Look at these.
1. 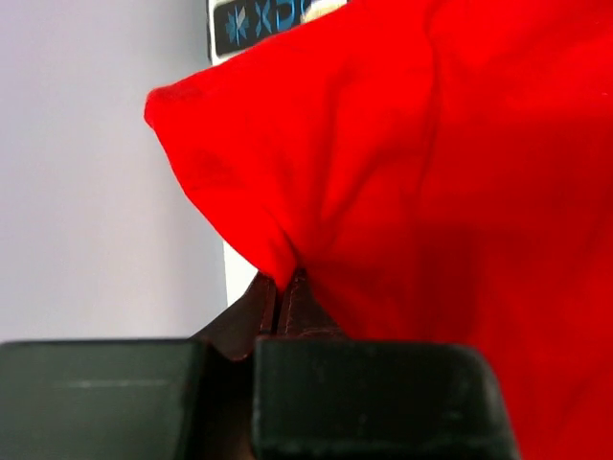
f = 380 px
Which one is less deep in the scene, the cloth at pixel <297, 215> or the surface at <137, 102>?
cloth at pixel <297, 215>
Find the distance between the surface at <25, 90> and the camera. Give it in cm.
19.8
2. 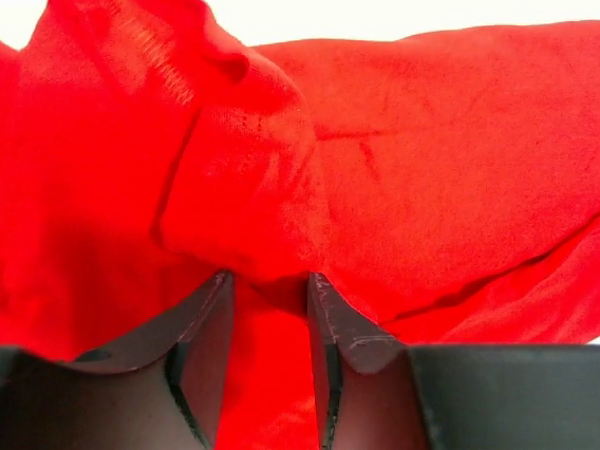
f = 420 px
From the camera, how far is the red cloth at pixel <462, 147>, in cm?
21.6
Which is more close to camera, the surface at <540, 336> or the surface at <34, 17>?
surface at <34, 17>
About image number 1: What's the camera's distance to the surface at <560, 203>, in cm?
15.0
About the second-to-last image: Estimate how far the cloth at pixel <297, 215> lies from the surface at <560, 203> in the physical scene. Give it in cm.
10.7
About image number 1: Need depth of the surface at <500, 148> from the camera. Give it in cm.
15.0
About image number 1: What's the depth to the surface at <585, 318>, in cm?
15.0
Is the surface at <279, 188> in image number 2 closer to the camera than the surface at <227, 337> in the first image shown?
No
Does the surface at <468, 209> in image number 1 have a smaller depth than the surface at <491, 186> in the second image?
Yes
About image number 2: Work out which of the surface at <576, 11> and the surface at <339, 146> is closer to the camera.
surface at <339, 146>
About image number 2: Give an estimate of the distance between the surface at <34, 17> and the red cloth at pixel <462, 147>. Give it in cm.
19.2
